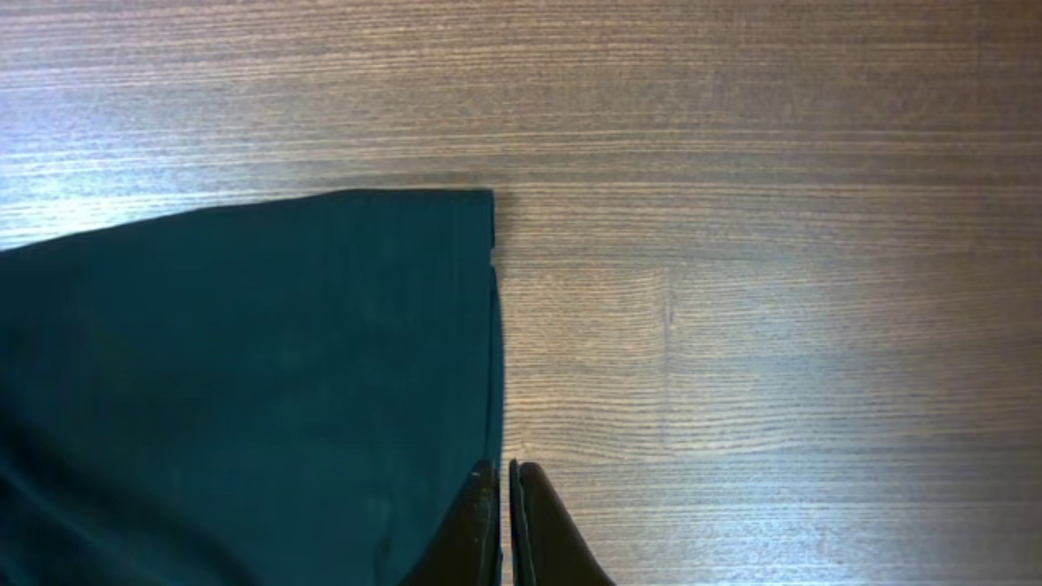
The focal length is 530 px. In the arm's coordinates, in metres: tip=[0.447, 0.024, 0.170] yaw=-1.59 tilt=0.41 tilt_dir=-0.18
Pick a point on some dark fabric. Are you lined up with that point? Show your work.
Dark fabric: pixel (251, 347)
Spot straight below the gripper: (493, 350)
Error right in the picture ≈ -0.123 m
Error up in the picture ≈ 0.002 m
Picture right, in the arm's axes = (cos(yaw), sin(yaw)) = (cos(-1.59), sin(-1.59)) = (-0.019, -1.000)
Picture up, in the arm's axes = (-sin(yaw), cos(yaw)) = (1.000, -0.019)
Move = error right × picture right + error up × picture up = -0.123 × (-0.019, -1.000) + 0.002 × (1.000, -0.019) = (0.004, 0.123) m
Target = tip + move = (0.447, 0.024) + (0.004, 0.123) = (0.451, 0.147) m
Length of the move = √(0.004² + 0.123²) = 0.123 m
Lined up (within 0.02 m)? 0.123 ≥ 0.02, so no
